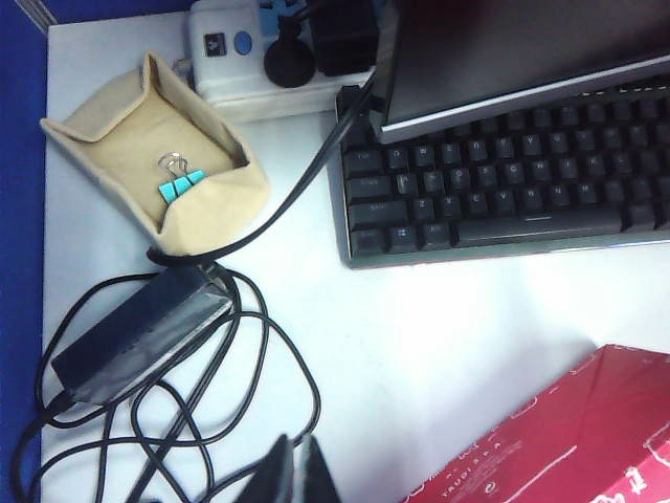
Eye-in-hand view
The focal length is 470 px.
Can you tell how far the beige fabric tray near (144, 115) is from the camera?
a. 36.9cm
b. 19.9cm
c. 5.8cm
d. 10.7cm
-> a
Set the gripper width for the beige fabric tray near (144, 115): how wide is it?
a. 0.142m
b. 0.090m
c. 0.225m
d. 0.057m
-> b
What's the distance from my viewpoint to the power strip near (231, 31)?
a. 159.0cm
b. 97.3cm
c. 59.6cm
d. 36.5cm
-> d
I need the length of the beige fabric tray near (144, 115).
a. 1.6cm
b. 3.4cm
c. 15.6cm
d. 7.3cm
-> c
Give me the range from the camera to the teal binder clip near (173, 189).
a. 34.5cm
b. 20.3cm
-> a
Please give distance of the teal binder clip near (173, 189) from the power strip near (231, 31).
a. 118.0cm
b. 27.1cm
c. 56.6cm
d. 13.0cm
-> d
